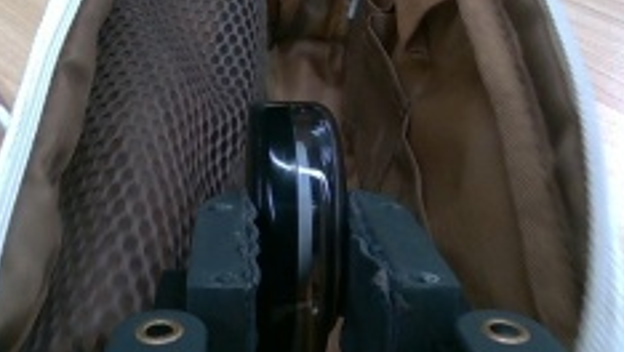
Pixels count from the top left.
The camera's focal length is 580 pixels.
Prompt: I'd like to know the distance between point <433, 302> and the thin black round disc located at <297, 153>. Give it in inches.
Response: around 1.3 inches

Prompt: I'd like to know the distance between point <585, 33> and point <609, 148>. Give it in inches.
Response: around 2.8 inches

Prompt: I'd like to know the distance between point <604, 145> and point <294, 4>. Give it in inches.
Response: around 5.3 inches

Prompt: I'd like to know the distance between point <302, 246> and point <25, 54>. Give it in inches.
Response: around 8.6 inches

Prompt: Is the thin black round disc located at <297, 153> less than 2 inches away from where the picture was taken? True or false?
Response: false

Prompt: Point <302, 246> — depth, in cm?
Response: around 9.0 centimetres

